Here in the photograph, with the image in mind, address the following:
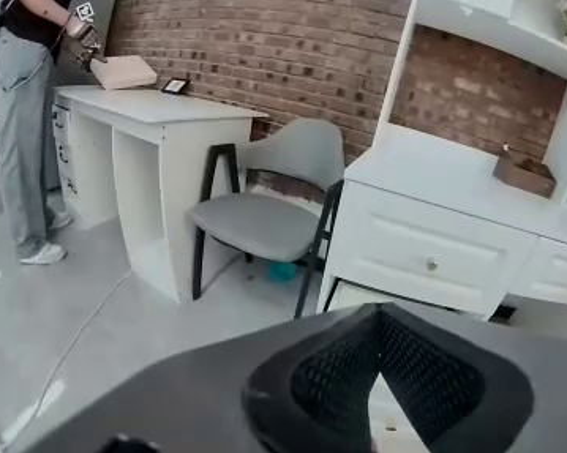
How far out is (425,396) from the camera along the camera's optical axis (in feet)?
0.23

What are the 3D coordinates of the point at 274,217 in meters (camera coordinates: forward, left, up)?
(0.884, 0.035, 0.033)

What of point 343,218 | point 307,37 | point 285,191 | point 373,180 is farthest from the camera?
point 285,191

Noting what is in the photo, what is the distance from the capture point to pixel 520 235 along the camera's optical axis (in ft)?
0.96

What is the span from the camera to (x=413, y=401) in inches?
3.10

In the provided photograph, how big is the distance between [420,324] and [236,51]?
4.482 ft

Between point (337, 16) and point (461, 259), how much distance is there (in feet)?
3.52

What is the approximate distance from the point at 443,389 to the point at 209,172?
93.6 cm

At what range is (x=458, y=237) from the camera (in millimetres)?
353

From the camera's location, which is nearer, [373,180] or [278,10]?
[373,180]

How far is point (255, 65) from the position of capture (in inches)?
41.12

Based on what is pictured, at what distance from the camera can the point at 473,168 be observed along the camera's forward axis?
0.71m

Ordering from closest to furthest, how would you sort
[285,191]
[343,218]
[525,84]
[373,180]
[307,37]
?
[373,180] → [343,218] → [525,84] → [307,37] → [285,191]

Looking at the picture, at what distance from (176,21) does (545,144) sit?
81.92 inches

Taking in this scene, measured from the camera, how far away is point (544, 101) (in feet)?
1.64

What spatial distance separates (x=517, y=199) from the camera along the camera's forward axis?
42.6 centimetres

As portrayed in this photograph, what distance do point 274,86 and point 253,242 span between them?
76.3 centimetres

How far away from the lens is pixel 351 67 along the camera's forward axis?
85.1 cm

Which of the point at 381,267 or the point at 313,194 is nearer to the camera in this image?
the point at 381,267

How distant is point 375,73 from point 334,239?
793 mm

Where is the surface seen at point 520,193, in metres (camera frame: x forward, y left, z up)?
(0.496, -0.724, 0.079)

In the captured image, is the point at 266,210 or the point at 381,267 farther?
the point at 266,210

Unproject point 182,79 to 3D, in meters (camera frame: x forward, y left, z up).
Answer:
(1.266, 0.633, 0.795)
